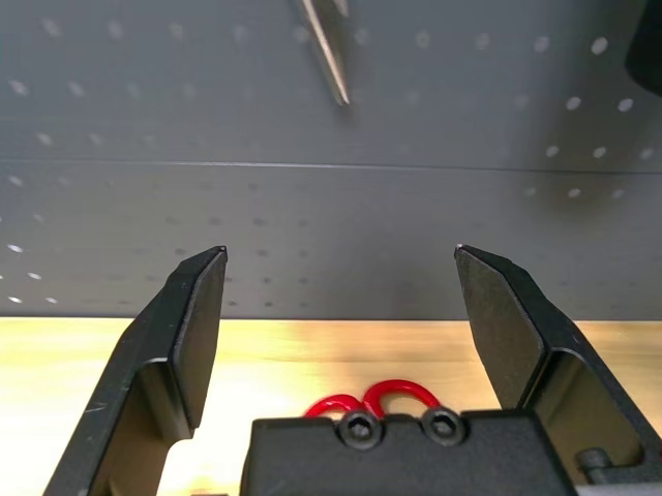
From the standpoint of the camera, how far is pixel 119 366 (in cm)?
7.1

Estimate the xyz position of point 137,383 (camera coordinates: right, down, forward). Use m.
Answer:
(-0.033, 0.023, 0.069)

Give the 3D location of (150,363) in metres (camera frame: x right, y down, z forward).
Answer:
(-0.031, 0.020, 0.071)

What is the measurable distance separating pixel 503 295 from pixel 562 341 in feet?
0.07

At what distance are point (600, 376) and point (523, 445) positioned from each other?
0.090 ft

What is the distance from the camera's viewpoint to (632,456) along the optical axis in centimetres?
6.7

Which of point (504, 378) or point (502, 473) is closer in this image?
point (502, 473)

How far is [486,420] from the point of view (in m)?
0.06

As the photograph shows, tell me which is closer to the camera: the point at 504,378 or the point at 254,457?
the point at 254,457

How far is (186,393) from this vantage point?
7.9 cm

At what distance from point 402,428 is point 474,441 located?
1.1 centimetres

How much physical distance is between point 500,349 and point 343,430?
0.195 ft

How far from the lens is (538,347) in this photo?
85 mm

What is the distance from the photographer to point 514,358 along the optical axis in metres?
0.10

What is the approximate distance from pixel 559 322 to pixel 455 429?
1.68 inches

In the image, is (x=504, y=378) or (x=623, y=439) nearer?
(x=623, y=439)

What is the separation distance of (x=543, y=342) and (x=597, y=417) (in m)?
0.02

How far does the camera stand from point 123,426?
0.06 metres

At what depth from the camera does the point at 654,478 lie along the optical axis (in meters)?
0.06

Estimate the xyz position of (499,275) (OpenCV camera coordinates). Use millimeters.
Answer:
(44, 6, 106)

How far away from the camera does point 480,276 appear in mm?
116
